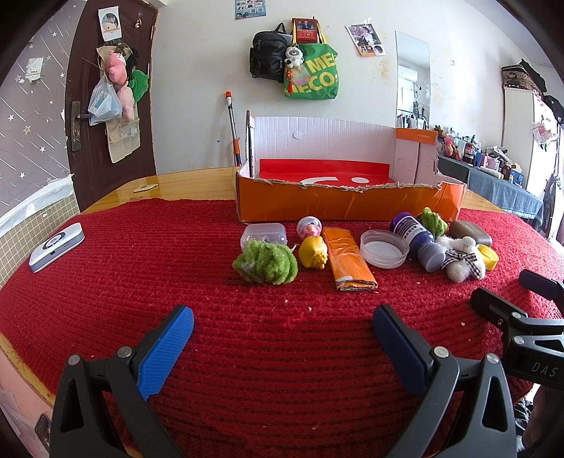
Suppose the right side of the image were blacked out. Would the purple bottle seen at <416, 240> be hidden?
yes

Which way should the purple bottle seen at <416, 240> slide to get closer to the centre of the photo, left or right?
left

